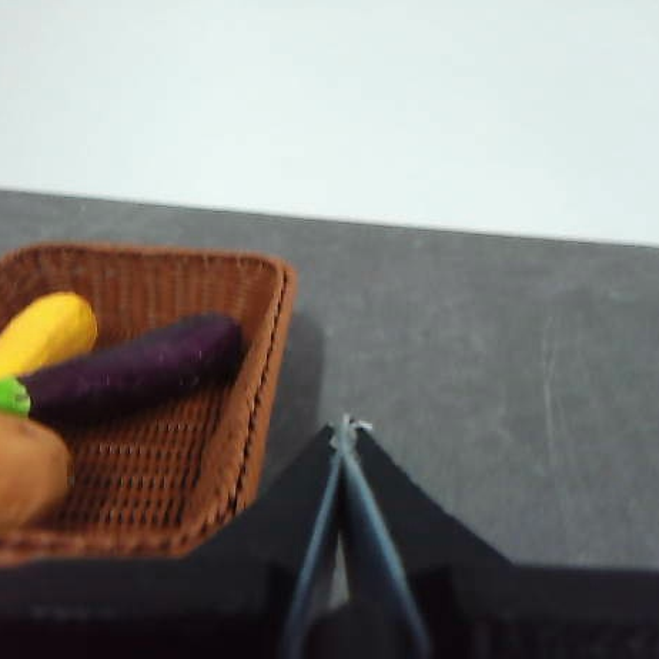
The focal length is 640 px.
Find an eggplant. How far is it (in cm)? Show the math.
Position in the image: (114, 381)
Edge pixels: (91, 352), (111, 416)
Apparent size = √((111 − 91)² + (416 − 352)²) = 67 px
Physical size ≈ 3.5 cm
Distance from the camera = focal length × physical size ÷ apparent size = 640 × 3.5 ÷ 67 = 33.4 cm
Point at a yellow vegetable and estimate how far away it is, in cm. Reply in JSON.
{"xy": [54, 330], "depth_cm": 36.8}
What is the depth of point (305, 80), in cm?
70.2
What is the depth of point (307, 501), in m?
0.09
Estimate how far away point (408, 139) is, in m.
0.73
